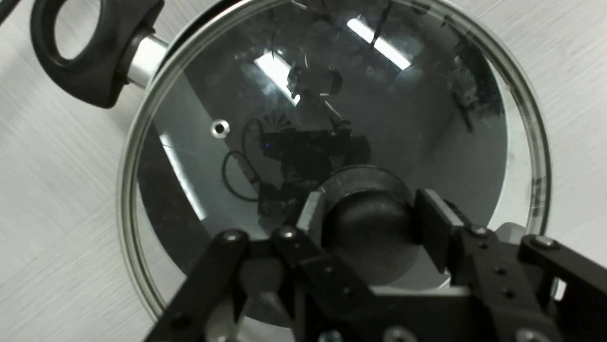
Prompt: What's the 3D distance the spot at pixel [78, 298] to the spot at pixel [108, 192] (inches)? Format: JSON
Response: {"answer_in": 5.0}

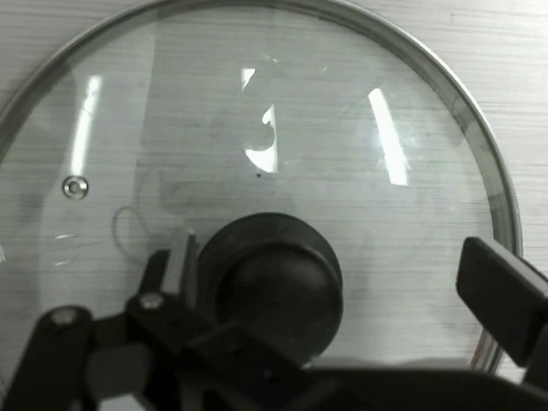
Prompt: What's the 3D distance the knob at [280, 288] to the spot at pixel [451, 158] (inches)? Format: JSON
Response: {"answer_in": 4.8}

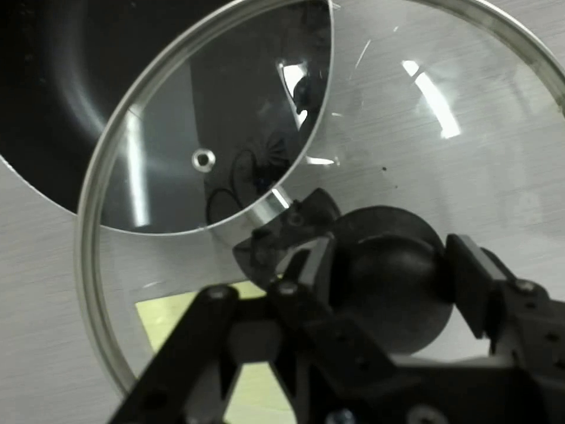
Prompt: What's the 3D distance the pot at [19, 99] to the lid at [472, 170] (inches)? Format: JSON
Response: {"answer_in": 14.8}

